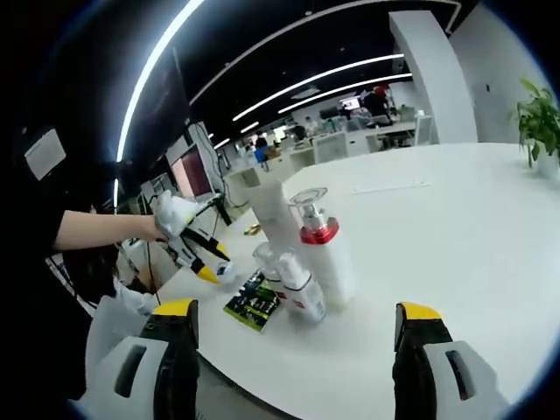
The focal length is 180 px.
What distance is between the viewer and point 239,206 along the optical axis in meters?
3.596

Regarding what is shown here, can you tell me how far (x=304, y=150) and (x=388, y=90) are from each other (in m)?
3.685

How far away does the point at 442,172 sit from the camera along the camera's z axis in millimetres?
463

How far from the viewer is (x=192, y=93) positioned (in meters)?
2.788

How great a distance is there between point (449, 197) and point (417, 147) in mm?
678

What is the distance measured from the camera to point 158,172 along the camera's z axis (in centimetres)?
396.2

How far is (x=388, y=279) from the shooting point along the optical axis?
0.797 ft

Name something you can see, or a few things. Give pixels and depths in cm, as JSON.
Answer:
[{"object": "dark sachet", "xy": [254, 300], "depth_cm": 30.7}]

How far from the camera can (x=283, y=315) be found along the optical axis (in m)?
0.261

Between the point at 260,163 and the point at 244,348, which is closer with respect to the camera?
the point at 244,348

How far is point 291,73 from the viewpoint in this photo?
333.1 cm

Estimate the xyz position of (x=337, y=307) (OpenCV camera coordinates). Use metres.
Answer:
(0.066, 0.130, 0.238)

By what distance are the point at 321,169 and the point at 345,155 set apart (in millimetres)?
1099

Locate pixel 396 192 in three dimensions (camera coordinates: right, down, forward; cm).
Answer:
(30.6, -7.1, 47.1)

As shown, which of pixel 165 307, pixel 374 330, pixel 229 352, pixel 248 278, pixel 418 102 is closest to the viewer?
pixel 165 307

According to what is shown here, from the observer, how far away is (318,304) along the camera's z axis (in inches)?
8.43

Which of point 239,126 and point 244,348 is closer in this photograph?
point 244,348

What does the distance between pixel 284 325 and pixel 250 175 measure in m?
3.252
